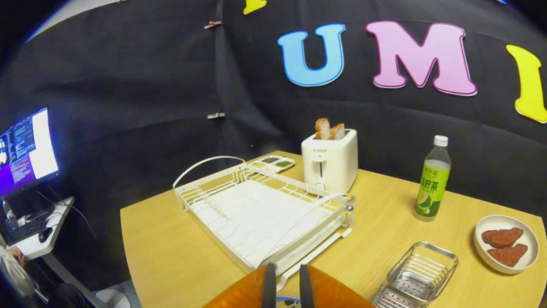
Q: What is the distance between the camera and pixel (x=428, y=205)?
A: Approx. 34.6 cm.
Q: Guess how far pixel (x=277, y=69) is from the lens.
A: Approx. 88.4 cm.
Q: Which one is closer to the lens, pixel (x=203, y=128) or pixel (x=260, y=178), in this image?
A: Pixel (x=260, y=178).
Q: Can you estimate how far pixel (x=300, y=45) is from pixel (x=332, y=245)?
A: Approx. 81.7 cm.
